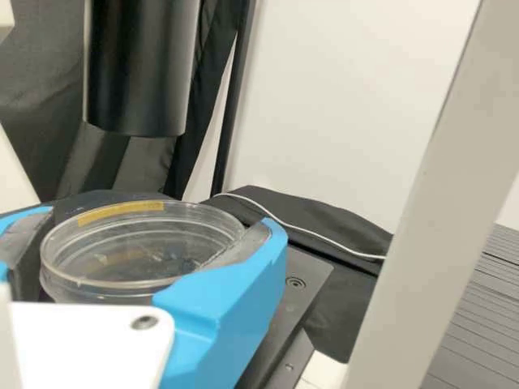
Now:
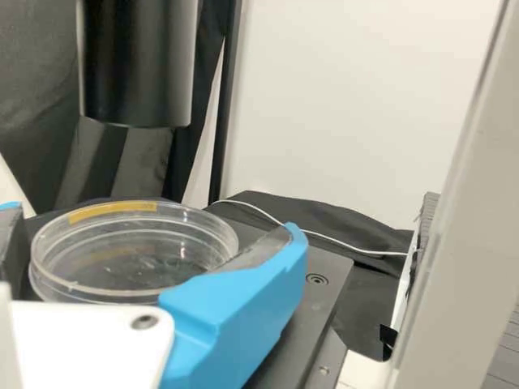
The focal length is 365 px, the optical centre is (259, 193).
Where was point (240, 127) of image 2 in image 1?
[245, 122]
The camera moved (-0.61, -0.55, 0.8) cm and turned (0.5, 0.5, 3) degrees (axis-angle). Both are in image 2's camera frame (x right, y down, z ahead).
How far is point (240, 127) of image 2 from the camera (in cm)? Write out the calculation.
In image 1: (245, 122)
Lens distortion: small
With the camera's turn undone = (245, 122) rotated by (-0.5, -0.5, -3) degrees = (238, 126)
Parallax in x = 238 - 240 = -2 px, too small to triangulate
Depth by eye ~ 109.7 cm
